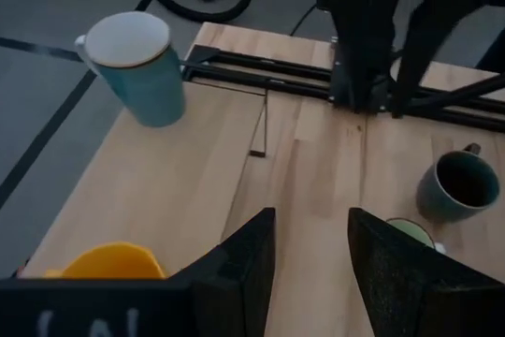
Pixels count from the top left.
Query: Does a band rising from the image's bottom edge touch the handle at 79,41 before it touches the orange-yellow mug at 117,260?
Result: no
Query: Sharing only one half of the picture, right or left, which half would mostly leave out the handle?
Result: right
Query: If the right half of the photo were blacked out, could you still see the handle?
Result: yes
